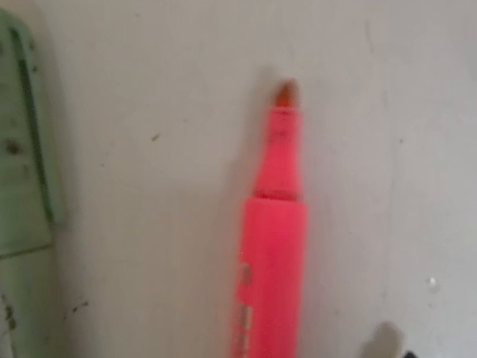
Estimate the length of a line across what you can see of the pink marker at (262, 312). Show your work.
Actual size ≈ 1.4 cm
Edge pixels: (236, 310), (298, 316)
Size in pixels = √((298 − 236)² + (316 − 310)²) = 62 px
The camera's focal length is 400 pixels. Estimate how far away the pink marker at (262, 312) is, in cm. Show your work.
Distance from the camera = focal length × actual size ÷ size in pixels = 400 × 1.4 ÷ 62 = 9.0 cm
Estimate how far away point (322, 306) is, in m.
0.10
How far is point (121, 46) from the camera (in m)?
0.10
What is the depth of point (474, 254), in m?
0.10
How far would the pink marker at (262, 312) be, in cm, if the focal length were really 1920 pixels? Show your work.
Distance from the camera = focal length × actual size ÷ size in pixels = 1920 × 1.4 ÷ 62 = 43.4 cm
